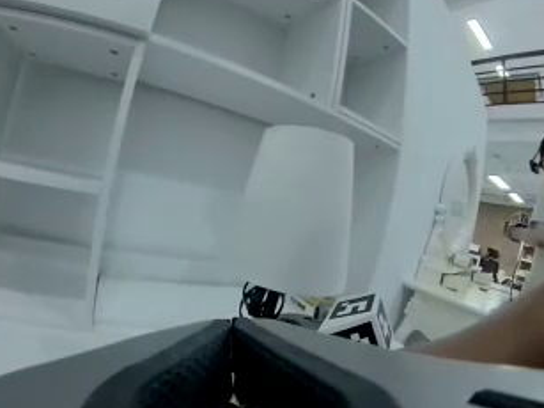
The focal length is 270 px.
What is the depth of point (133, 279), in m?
0.65
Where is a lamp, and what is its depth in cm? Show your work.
Pixel: (298, 201)
Endpoints: (288, 293), (303, 127)
Size in the image = √((303 - 288)² + (293 - 127)²) = 167 px
Actual size ≈ 17.7 cm
Depth = focal length · actual size / size in the image = 270 · 17.7 / 167 = 28.6 cm
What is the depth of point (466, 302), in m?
1.04
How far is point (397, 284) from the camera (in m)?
1.21
